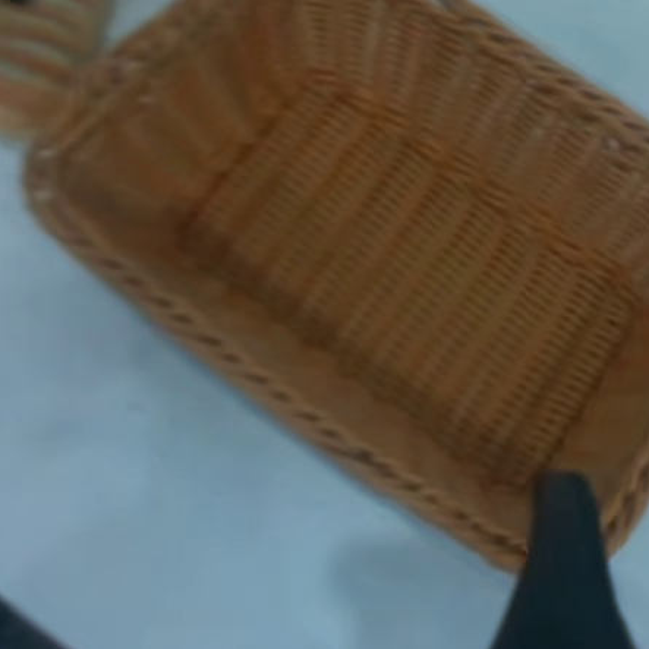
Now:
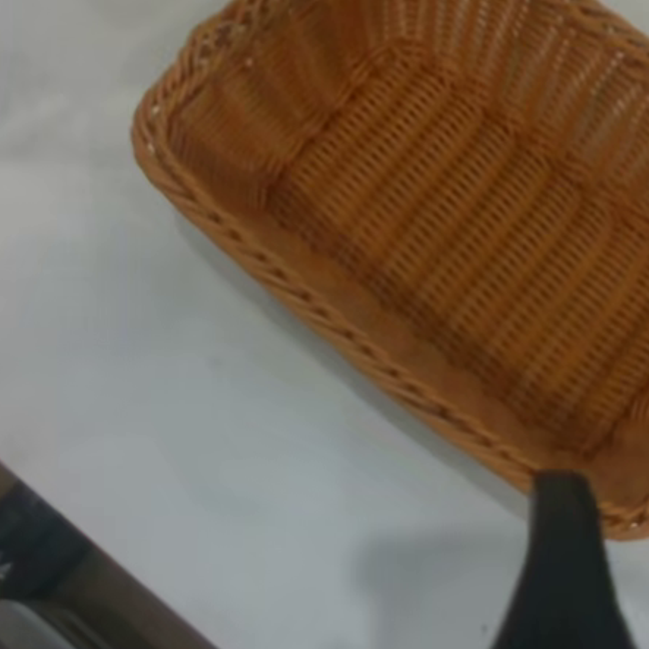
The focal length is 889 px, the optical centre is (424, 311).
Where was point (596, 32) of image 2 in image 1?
[507, 59]
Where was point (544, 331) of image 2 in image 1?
[472, 364]
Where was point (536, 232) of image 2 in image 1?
[461, 261]
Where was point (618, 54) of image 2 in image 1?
[530, 81]
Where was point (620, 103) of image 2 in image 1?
[536, 129]
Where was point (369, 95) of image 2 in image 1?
[282, 127]
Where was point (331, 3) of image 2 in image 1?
[235, 35]
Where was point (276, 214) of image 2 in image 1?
[188, 254]
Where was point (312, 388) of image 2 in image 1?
[233, 436]
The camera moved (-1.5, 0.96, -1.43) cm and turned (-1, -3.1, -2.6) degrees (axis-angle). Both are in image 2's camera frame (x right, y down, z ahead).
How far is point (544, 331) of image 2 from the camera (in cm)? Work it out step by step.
Match in image 1: (472, 364)
Lens distortion: small
Corrected for the turn = (472, 364) rotated by (1, 3.1, 2.6) degrees = (518, 352)
Parallax in x = 518 - 544 = -26 px
Pixels from centre = 518 - 424 = 94 px
Depth = (focal length * move right - pixels from centre * move ahead) / parallax = (889 * (-1.5) - 94 * (-1.43)) / (-26) = (-1333.5 - (-134.42)) / (-26) = -1199.08 / (-26) = 46.1 cm
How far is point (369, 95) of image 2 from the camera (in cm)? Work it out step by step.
Match in image 1: (282, 127)
Lens distortion: small
Corrected for the turn = (282, 127) rotated by (1, 3.1, 2.6) degrees = (339, 107)
Parallax in x = 339 - 369 = -30 px
Pixels from centre = 339 - 424 = -85 px
Depth = (focal length * move right - pixels from centre * move ahead) / parallax = (889 * (-1.5) - (-85) * (-1.43)) / (-30) = (-1333.5 - 121.55) / (-30) = -1455.05 / (-30) = 48.5 cm
